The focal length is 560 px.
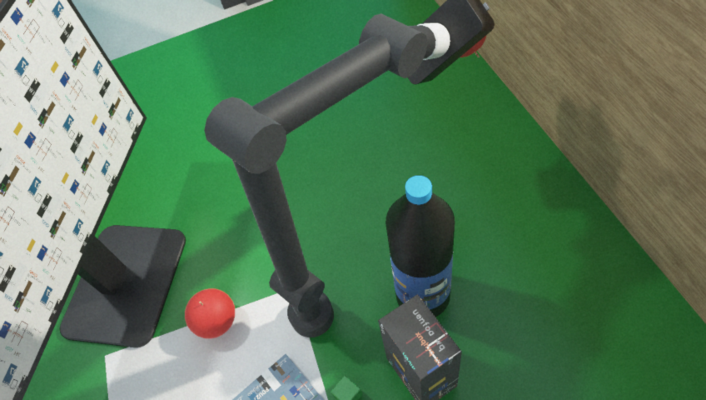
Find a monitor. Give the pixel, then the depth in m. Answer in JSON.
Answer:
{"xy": [68, 195], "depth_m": 0.821}

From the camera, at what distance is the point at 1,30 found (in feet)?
2.25

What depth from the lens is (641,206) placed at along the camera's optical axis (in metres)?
0.87

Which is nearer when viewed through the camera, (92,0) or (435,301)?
(435,301)

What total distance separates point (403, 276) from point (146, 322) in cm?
45.1

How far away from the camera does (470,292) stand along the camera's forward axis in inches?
35.53

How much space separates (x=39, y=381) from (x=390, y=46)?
774mm

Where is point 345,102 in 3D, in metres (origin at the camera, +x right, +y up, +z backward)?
(-0.015, 0.200, -1.158)

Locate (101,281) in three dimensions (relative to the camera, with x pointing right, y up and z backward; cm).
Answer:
(-41.5, -13.4, -92.8)

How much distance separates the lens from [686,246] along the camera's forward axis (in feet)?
2.63

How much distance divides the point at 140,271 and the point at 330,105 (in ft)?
1.88

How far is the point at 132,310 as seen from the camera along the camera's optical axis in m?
0.95

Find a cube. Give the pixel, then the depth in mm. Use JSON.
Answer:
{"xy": [346, 390], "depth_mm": 812}

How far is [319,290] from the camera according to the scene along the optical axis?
2.637 feet

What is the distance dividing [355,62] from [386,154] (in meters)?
0.48

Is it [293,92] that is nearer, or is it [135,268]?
[293,92]

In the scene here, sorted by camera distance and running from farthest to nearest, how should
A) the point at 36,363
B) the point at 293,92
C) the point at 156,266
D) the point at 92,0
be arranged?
the point at 92,0 > the point at 156,266 > the point at 36,363 > the point at 293,92

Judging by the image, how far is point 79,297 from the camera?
0.97m

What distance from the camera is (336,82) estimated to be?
22.98 inches
